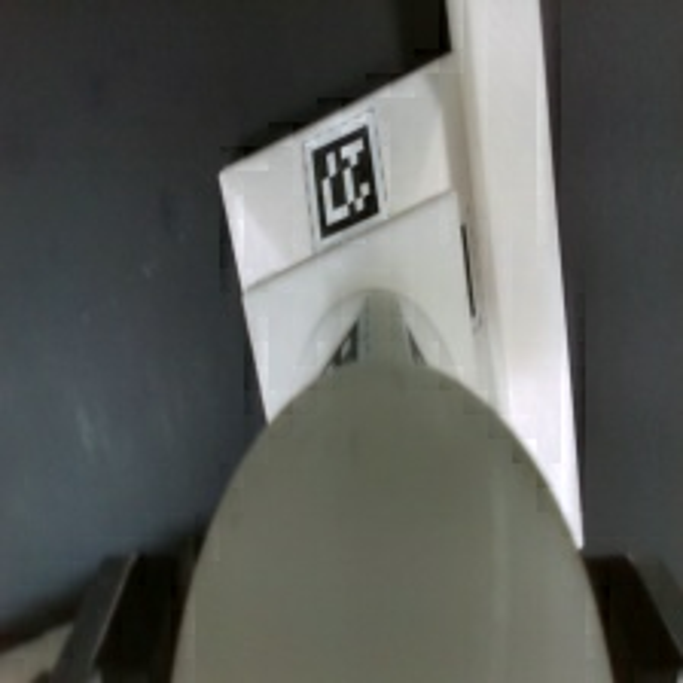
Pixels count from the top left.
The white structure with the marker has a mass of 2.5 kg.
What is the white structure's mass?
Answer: 2.5 kg
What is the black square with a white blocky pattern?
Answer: It is a printed fiducial marker, similar to a QR code.
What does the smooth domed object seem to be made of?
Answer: Plastic
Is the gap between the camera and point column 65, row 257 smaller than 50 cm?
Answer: Yes
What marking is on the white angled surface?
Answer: It has a square black-and-white coded marker on it.
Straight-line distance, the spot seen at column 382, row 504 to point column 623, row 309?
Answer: 16.7 cm
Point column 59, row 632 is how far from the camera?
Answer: 21.3 cm
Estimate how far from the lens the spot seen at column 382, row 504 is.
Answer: 6.3 cm
